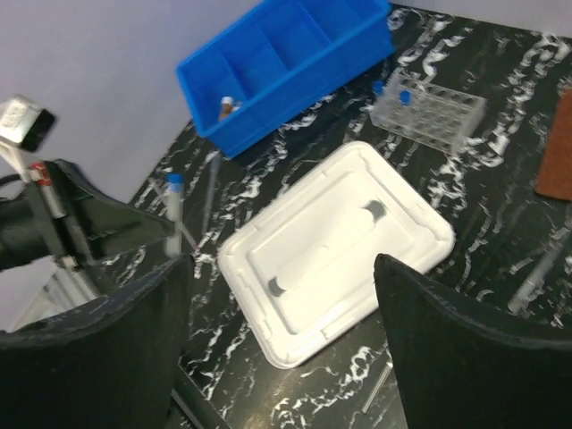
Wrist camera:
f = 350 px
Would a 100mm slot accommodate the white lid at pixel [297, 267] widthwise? No.
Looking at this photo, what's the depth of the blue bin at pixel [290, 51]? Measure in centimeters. Approx. 65.7cm.
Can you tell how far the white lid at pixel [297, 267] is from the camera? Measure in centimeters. Approx. 51.0cm.
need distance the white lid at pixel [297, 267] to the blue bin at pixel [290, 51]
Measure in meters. Approx. 0.414m.
